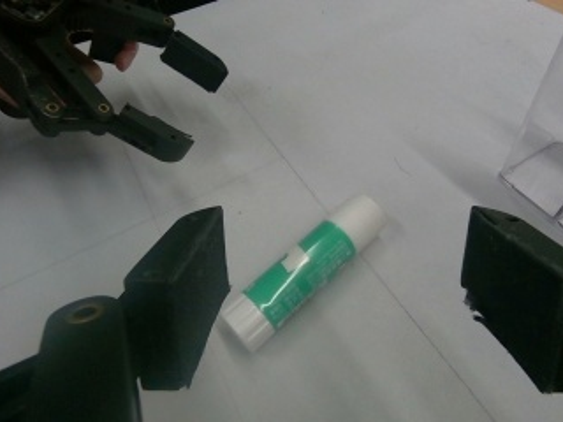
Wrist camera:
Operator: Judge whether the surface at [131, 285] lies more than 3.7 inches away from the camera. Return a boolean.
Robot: False
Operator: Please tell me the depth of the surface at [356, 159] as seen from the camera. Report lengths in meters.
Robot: About 0.250 meters
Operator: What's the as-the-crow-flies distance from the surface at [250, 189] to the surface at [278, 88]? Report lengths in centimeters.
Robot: About 10.3 centimeters
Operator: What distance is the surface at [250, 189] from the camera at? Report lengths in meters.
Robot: About 0.247 meters
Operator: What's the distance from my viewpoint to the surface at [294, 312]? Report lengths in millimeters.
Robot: About 180 millimeters
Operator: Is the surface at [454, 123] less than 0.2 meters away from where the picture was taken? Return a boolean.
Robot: False
